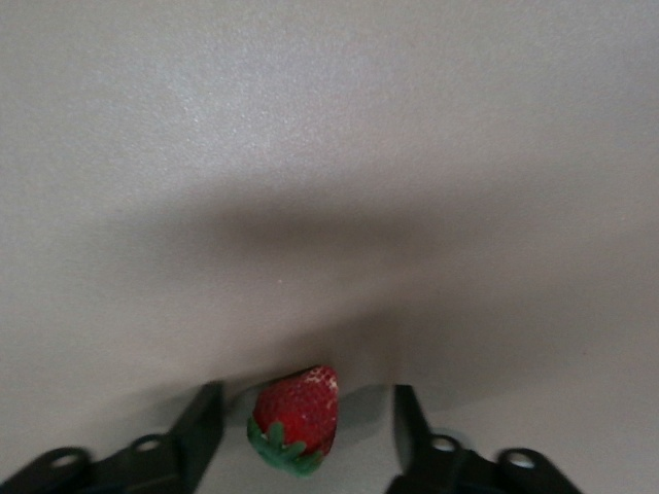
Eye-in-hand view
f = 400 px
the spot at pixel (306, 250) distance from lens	0.136 metres
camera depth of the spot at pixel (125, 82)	0.121 metres
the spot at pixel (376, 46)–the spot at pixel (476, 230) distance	0.070 metres
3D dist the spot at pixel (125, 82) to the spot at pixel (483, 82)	0.114 metres
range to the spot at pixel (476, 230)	0.141 metres
